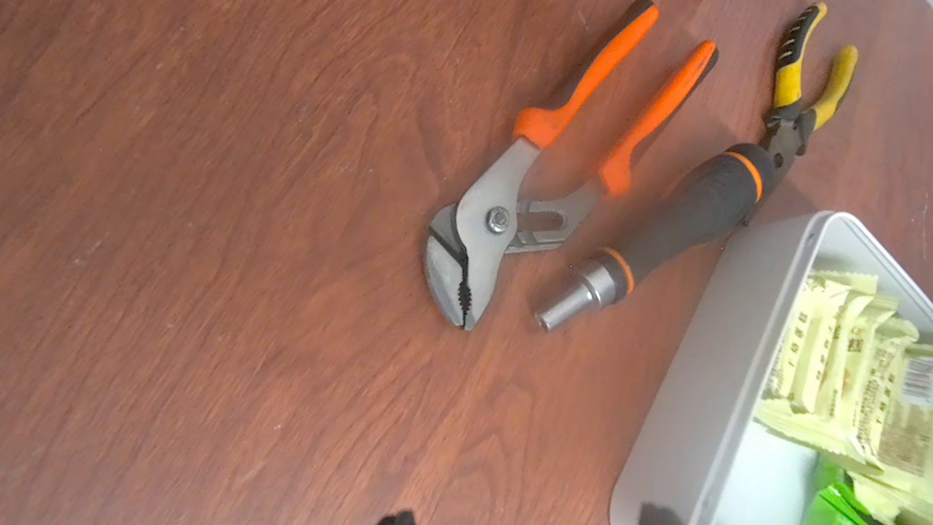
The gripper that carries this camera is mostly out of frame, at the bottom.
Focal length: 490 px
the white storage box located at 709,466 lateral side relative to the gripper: Right.
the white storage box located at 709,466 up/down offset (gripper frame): 3.0 inches down.
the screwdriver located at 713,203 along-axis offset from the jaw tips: 6.3 inches.
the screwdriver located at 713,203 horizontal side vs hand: Right.
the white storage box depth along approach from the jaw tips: 3.0 inches.
